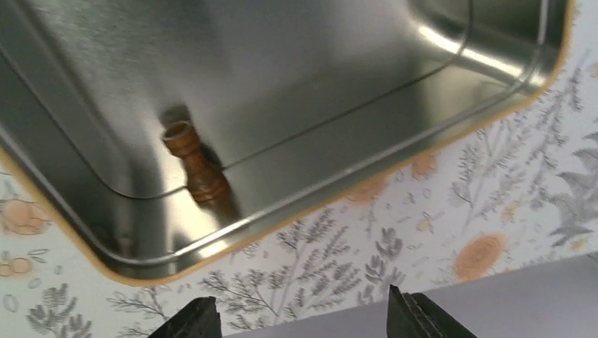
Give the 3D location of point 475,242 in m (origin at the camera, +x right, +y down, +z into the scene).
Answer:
(0.132, 0.055, 0.288)

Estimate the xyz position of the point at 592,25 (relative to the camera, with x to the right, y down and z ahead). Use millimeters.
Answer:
(169, -83, 223)

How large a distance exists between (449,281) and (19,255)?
279 mm

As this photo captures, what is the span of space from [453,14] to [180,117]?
0.443 feet

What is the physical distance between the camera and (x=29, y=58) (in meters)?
0.136

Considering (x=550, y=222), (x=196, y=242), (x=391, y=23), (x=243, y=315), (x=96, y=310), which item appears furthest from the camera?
(x=550, y=222)

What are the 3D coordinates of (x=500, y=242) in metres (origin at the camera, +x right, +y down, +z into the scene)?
(0.157, 0.057, 0.299)

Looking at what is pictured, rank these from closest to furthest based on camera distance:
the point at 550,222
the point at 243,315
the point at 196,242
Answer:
the point at 196,242, the point at 243,315, the point at 550,222

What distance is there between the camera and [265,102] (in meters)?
0.176

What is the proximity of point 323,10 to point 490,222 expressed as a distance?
8.05 inches

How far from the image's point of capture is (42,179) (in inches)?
4.17

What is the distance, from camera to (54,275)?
18.1 cm

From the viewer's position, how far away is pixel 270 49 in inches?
6.49

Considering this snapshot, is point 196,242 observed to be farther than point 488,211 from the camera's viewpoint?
No

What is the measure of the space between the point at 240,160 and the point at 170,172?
1.25 inches

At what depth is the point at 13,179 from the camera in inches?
6.10

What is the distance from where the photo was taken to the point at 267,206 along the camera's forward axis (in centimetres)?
14.8

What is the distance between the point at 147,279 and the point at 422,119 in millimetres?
120

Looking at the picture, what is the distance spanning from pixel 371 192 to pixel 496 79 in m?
0.091

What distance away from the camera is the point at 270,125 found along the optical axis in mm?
182

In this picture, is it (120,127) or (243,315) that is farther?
(243,315)

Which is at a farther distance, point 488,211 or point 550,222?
point 550,222

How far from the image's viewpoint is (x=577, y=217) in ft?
1.058
